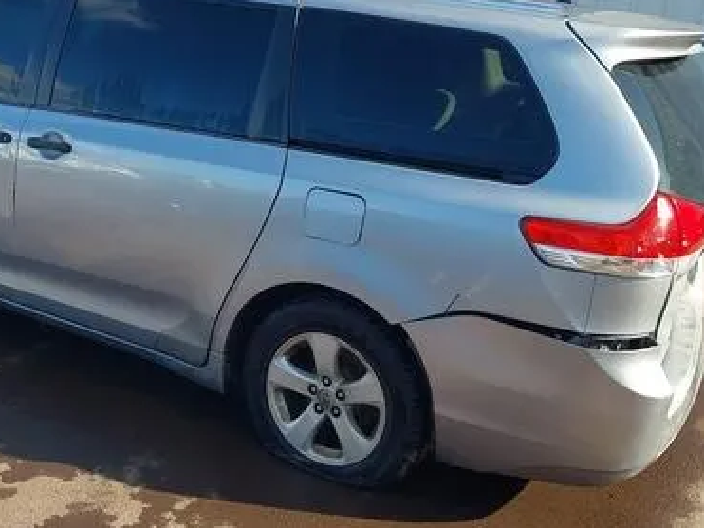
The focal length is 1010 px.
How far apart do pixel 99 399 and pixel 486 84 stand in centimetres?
206

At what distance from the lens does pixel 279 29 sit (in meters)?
3.57

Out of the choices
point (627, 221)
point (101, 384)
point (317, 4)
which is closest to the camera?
point (627, 221)

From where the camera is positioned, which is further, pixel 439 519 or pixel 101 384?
pixel 101 384

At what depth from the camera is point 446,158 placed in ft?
10.6

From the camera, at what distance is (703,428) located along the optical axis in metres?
4.48

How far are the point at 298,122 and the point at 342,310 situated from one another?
0.67 m

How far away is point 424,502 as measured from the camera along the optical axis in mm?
3592

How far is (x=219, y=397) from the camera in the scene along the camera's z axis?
14.0 ft

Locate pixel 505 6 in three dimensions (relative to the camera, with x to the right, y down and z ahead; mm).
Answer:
(515, -865, 3408)

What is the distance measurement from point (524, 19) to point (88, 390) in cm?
232

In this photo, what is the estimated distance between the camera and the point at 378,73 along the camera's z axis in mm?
3414

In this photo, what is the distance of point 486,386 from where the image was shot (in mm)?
3203

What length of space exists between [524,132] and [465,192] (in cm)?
26

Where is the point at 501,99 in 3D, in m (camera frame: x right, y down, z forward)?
(0.47, -0.52, 3.21)

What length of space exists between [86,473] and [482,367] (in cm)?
146

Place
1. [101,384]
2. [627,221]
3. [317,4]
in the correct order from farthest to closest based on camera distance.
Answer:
[101,384], [317,4], [627,221]

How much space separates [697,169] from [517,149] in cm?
63

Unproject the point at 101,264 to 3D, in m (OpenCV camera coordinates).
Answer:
(-0.97, 0.01, 3.85)

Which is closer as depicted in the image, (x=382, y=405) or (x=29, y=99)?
(x=382, y=405)

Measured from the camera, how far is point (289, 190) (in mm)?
3387

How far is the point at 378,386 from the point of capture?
3.40m
